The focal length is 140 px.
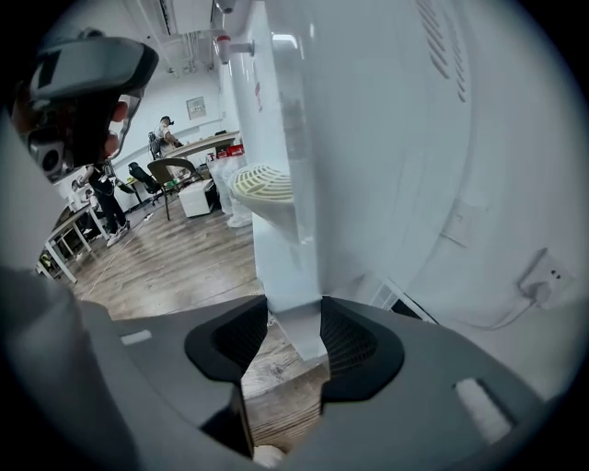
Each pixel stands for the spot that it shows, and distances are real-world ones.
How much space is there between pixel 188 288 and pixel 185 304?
9.0 cm

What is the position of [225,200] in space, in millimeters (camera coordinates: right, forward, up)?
(-565, 1057, 237)

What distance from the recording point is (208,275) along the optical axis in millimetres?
585

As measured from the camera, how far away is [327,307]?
0.290 feet

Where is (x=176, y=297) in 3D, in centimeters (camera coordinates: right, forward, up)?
(-54.1, 48.0, -31.3)

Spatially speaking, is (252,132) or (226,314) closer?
(226,314)

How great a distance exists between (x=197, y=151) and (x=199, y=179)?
1.895 ft

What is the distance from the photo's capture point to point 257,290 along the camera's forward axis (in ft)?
1.649

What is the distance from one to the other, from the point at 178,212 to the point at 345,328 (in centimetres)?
198.1

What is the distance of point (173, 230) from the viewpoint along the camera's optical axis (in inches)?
40.62

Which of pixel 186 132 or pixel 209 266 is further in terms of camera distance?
pixel 186 132

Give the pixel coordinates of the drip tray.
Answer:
(261, 183)

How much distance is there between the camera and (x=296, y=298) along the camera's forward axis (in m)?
0.095

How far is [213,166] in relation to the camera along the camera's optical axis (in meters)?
0.948

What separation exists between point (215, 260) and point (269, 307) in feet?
2.312

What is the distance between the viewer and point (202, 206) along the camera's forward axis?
1131 millimetres

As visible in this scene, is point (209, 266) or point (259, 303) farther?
point (209, 266)

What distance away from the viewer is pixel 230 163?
2.578 ft
